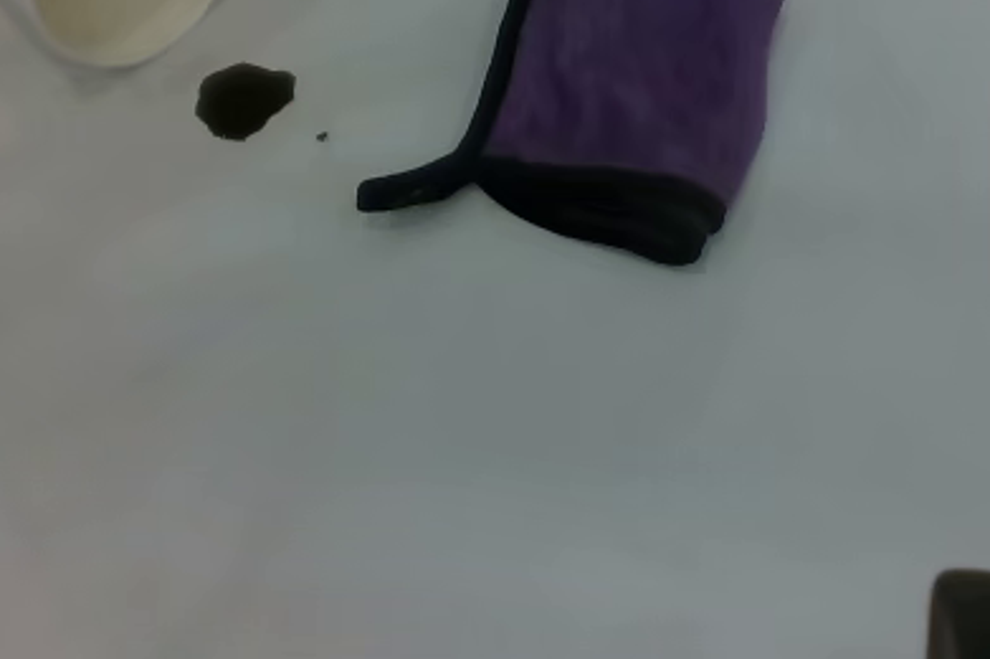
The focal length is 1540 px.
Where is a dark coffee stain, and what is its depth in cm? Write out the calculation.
Position in the image: (239, 97)
Endpoints: (199, 93), (280, 110)
Size in the image = √((280 − 199)² + (110 − 93)²) = 83 px
Physical size ≈ 3.5 cm
Distance = focal length × physical size ÷ size in the image = 1540 × 3.5 ÷ 83 = 64.9 cm
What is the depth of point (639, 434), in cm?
52.7
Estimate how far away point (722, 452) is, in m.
0.52
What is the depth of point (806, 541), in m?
0.50
